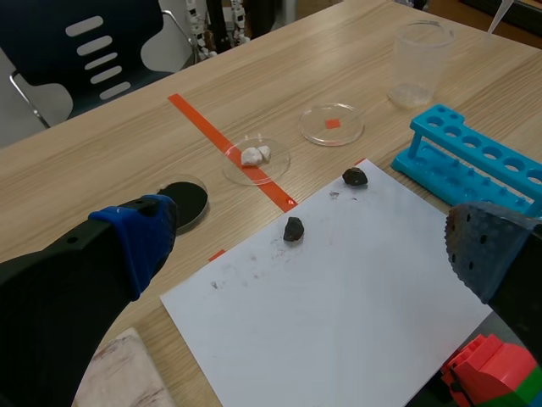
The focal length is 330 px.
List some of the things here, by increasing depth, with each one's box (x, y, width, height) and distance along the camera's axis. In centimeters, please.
- red plastic block: [442, 335, 94, 72]; 24.7 cm
- white paper sheet: [162, 160, 327, 247]; 31.6 cm
- black rock: [283, 217, 21, 25]; 35.0 cm
- blue test tube rack: [392, 105, 150, 112]; 39.1 cm
- black rock: [342, 167, 26, 20]; 39.1 cm
- black powder dish: [157, 181, 51, 54]; 40.3 cm
- clear plastic cup: [388, 20, 66, 88]; 42.2 cm
- white stone: [241, 148, 22, 18]; 42.9 cm
- clear petri dish: [222, 135, 68, 51]; 43.5 cm
- white stone: [257, 146, 14, 17]; 43.7 cm
- red plastic block: [325, 119, 16, 10]; 47.8 cm
- clear petri dish: [299, 103, 65, 43]; 47.8 cm
- black chair: [0, 0, 197, 127]; 97.3 cm

